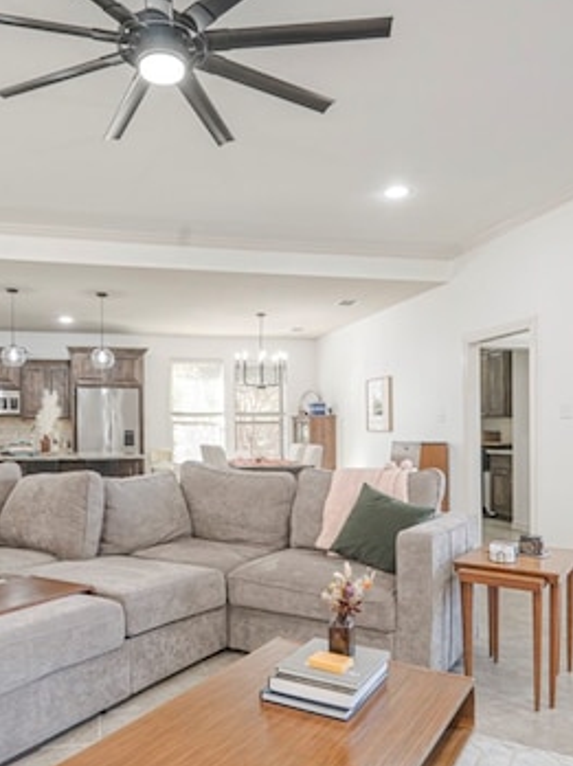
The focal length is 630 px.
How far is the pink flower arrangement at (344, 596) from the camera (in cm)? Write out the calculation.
Opposite edges: (358, 566), (333, 621)
Actual span ≈ 17.4 cm
Span in pixels = √((358 − 333)² + (621 − 566)²) = 60 px
Depth = focal length × actual span ÷ span in pixels = 630 × 17.4 ÷ 60 = 182.7 cm
